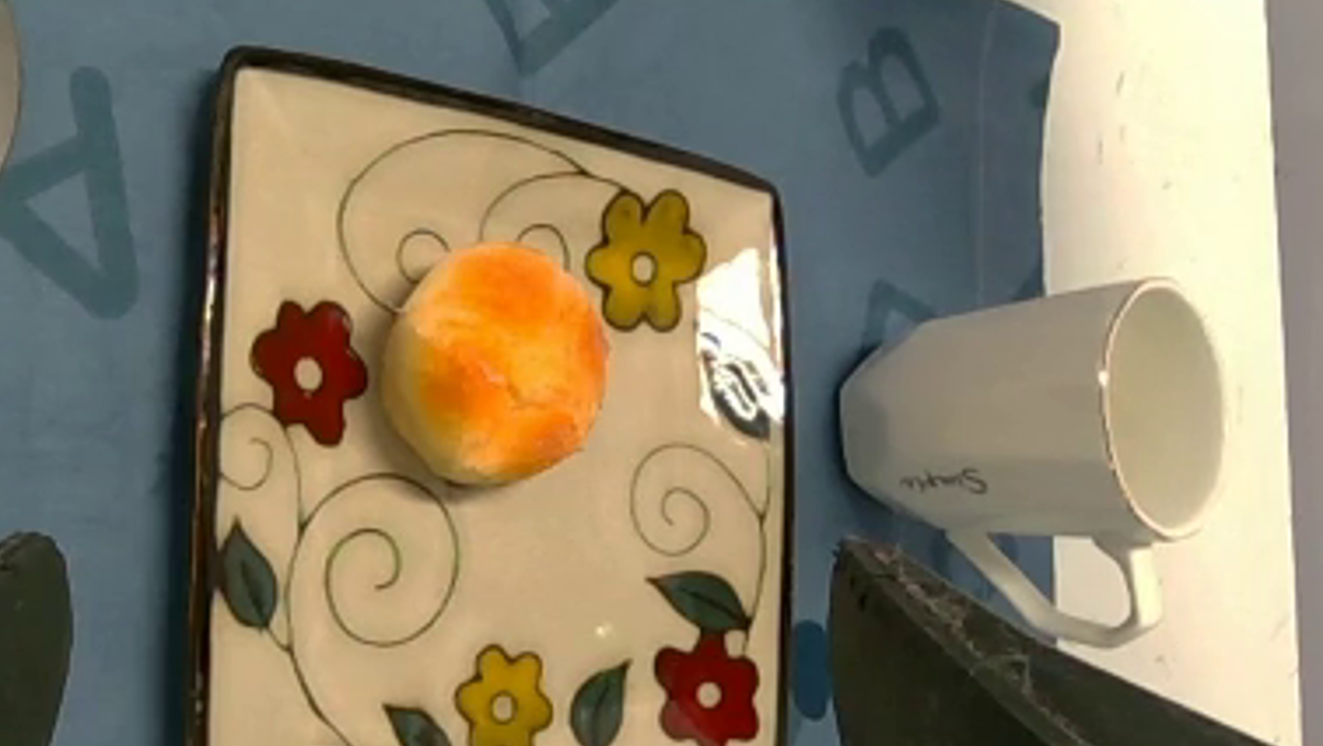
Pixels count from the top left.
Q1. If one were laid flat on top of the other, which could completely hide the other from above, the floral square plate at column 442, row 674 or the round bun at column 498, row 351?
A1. the floral square plate

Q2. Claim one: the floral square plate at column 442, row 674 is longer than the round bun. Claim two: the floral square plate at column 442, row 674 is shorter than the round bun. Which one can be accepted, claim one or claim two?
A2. claim one

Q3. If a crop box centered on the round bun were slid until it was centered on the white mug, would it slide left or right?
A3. right

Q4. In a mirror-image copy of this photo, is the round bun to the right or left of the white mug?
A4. right

